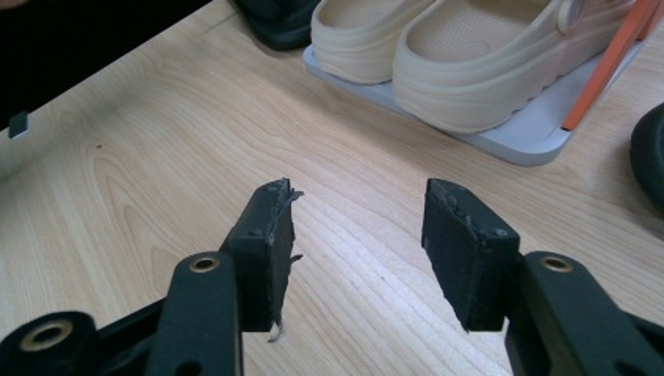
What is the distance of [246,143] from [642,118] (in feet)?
0.90

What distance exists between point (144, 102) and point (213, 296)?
0.38m

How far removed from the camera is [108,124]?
36.3 cm

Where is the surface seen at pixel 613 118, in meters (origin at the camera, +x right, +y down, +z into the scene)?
(0.190, -0.047, 0.227)

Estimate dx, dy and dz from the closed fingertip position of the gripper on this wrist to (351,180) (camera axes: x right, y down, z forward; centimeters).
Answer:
(0.6, -1.4, 13.2)

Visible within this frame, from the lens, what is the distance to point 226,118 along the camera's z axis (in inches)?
12.66

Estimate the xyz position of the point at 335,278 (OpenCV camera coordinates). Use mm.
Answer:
(3, 54, 205)

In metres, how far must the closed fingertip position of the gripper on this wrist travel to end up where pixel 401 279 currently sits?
0.10

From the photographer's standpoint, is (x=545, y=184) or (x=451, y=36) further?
(x=451, y=36)

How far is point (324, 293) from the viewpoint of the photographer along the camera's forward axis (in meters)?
0.20

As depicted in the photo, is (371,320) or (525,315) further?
(371,320)

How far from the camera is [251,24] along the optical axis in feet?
1.26

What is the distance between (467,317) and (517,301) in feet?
0.04

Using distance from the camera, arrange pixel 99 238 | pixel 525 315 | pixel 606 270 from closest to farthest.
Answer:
pixel 525 315 → pixel 606 270 → pixel 99 238

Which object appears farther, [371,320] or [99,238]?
[99,238]

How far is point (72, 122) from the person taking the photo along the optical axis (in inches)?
15.02

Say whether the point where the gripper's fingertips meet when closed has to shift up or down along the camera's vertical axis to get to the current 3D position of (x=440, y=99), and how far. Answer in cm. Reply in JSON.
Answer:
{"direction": "up", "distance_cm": 6.3}

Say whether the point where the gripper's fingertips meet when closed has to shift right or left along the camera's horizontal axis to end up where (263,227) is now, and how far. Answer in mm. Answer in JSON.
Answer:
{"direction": "left", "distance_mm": 24}

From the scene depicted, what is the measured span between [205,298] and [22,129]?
1.598 ft

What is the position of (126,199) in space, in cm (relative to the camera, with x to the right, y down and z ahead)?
(-17.3, 0.9, 28.7)

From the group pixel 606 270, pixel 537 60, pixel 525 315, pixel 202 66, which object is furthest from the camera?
pixel 202 66

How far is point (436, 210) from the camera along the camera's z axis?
0.09m

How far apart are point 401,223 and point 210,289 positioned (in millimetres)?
167

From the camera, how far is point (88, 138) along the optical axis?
1.168 feet

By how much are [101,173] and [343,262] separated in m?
0.26

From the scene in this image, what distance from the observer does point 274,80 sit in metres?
0.34

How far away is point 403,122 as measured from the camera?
0.27m
